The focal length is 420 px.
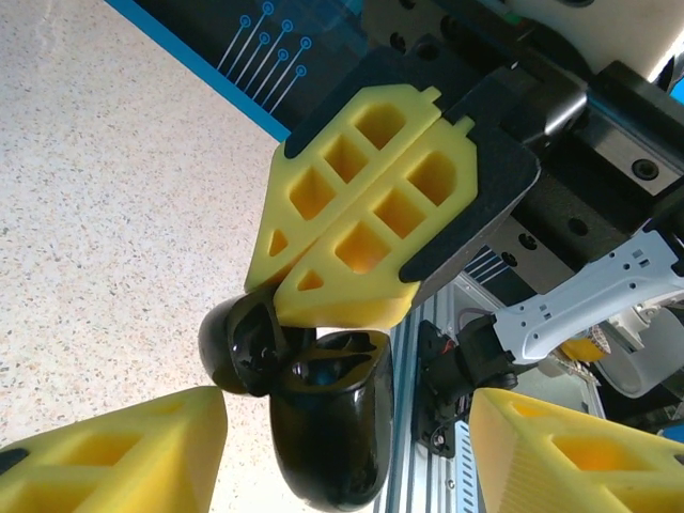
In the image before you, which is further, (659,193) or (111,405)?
(111,405)

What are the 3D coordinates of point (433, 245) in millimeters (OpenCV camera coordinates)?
(20, -2, 91)

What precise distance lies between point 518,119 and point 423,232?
33mm

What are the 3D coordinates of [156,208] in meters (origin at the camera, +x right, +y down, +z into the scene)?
(-0.204, -0.052, 0.456)

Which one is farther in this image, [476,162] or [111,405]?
[111,405]

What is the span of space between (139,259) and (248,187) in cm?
20.3

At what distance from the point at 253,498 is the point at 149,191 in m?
0.330

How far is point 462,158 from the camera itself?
93 mm

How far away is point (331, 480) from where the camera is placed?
0.238 ft

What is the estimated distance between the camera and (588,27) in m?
0.104

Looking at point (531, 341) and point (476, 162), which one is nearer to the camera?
point (476, 162)

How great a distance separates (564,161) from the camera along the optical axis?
0.115 metres

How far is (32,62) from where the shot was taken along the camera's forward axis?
1.493 feet

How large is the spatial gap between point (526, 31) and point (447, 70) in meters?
0.023

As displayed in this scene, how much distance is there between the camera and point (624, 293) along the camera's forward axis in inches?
15.47

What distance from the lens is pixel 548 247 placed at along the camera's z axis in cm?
12.7

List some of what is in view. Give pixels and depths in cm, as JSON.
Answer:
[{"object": "black charging case", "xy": [322, 429], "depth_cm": 7.2}]

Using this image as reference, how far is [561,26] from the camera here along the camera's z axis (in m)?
0.106
